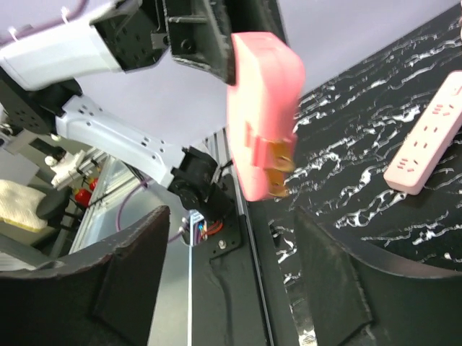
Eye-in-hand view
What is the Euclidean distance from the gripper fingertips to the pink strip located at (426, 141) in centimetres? 35.8
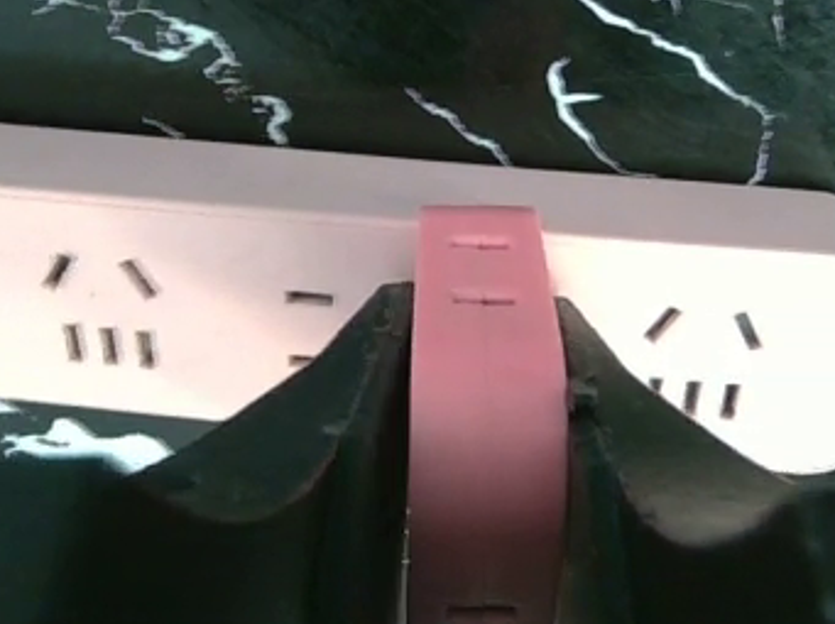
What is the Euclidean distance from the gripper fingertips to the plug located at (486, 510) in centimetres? 5.4
